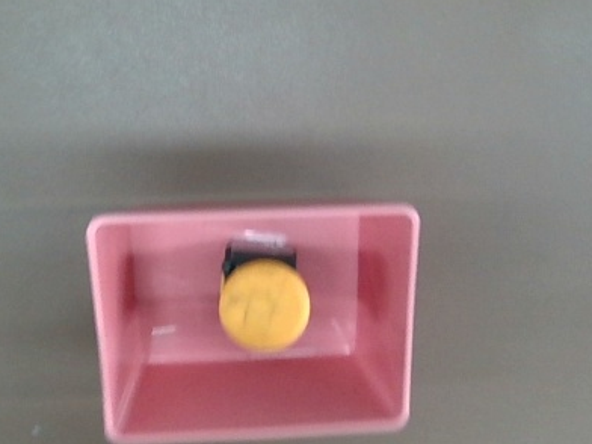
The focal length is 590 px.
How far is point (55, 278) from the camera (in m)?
0.322
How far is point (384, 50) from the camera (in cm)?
30.5
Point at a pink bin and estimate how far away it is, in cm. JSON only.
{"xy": [178, 384], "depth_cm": 31.9}
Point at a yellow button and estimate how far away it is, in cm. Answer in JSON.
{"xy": [265, 301], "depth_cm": 24.7}
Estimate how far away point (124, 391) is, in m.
0.294
